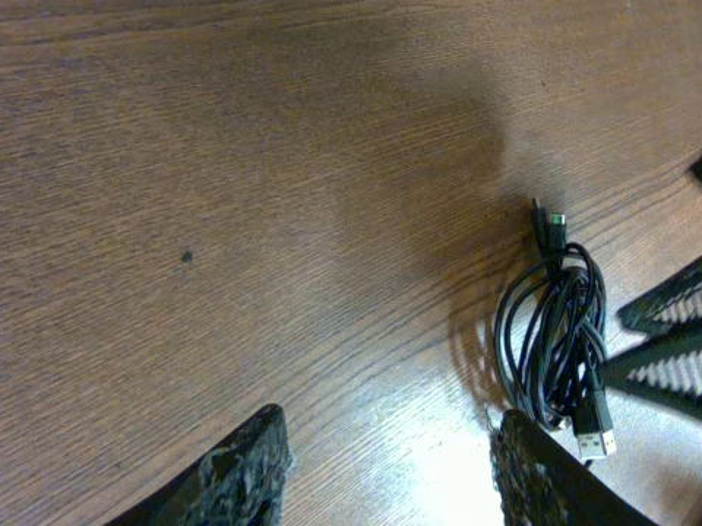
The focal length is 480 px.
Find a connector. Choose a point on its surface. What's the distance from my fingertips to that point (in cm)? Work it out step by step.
Where the fingertips would meet: pixel (396, 431), depth ≈ 9.5 cm
Connector: pixel (594, 433), depth ≈ 26.2 cm
Ahead = object depth - fingertip depth = 26.2 - 9.5 = 16.7 cm
Right of the fingertips ≈ 10.8 cm
Down from the fingertips ≈ 6.0 cm
Straight-line distance = sqrt(ahead^2 + right^2 + down^2) = sqrt(16.7^2 + 10.8^2 + 6.0^2) = 20.8 cm
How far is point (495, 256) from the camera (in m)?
0.268
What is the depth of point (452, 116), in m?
0.248
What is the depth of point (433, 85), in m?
0.240
